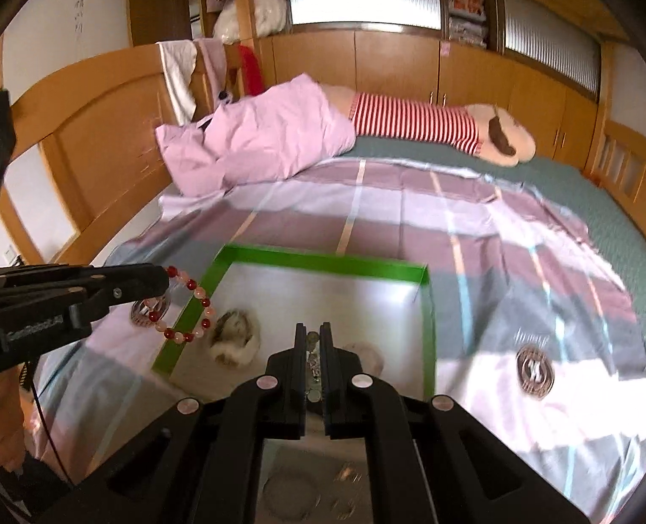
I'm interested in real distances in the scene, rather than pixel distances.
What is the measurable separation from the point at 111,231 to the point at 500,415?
0.784m

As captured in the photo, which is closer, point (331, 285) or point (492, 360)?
point (492, 360)

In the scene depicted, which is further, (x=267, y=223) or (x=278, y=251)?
(x=267, y=223)

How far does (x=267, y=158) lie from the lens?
59.9 centimetres

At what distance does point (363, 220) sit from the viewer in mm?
503

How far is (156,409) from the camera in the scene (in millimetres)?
235

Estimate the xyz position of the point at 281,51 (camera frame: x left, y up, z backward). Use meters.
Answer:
(0.182, 0.981, -0.910)

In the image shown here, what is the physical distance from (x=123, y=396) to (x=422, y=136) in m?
1.129

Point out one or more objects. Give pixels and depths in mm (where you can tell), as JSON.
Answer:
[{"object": "striped plush toy", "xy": [445, 125], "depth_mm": 820}, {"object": "brownish bracelet", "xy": [234, 339]}, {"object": "green-rimmed tray", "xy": [331, 263], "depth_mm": 331}, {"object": "pink quilt", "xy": [267, 134], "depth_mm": 604}]

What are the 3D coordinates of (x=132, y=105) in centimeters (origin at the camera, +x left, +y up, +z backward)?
(46.8, 39.4, -42.8)

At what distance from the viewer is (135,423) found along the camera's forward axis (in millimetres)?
216

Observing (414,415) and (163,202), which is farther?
(163,202)

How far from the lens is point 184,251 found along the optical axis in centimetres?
45.3

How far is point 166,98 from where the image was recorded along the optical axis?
1.731 feet

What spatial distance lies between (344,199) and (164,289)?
47.9 cm

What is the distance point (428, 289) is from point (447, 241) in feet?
0.709

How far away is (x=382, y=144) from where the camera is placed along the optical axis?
0.852 m

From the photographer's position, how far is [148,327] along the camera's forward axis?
326mm
